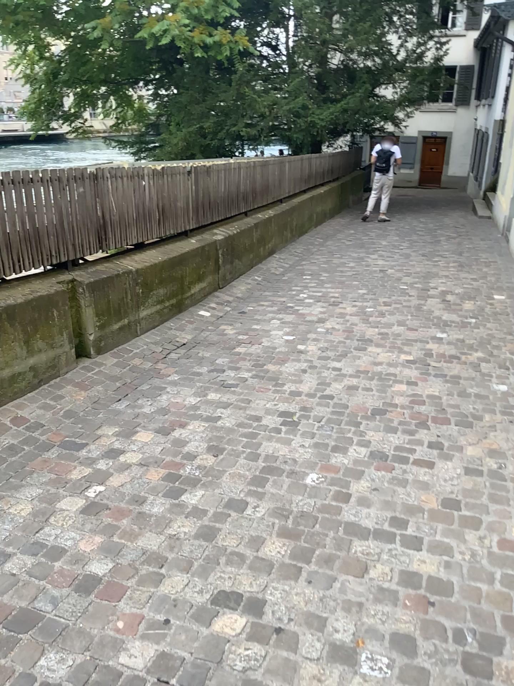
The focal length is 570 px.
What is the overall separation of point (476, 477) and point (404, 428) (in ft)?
1.77

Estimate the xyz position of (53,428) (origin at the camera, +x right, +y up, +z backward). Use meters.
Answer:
(-1.07, -0.49, -3.01)

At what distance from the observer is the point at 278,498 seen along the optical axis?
245 cm

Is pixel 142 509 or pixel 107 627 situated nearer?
pixel 107 627

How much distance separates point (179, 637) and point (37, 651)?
0.42m

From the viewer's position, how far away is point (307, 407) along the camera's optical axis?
3.34 metres

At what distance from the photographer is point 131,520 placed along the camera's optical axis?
2.30 metres

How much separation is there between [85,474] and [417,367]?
7.88ft

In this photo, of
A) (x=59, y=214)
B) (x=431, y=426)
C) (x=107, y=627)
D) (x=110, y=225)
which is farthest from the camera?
(x=110, y=225)

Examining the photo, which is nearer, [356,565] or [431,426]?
[356,565]

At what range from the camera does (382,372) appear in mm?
3891

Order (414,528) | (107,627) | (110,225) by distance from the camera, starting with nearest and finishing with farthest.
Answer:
(107,627) → (414,528) → (110,225)

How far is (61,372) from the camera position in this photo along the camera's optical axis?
357 cm

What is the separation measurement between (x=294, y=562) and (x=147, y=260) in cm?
293

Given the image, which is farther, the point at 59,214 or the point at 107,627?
the point at 59,214

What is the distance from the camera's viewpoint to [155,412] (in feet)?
10.6

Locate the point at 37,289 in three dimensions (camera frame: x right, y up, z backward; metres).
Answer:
(-1.30, 0.27, -3.38)

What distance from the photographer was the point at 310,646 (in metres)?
1.71

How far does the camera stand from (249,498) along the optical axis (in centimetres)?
245

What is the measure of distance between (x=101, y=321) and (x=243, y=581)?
2.40 meters

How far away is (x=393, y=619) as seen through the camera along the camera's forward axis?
180 cm

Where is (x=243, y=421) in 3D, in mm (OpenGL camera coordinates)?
(-68, -474, -3164)

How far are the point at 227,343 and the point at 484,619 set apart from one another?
2.93 meters
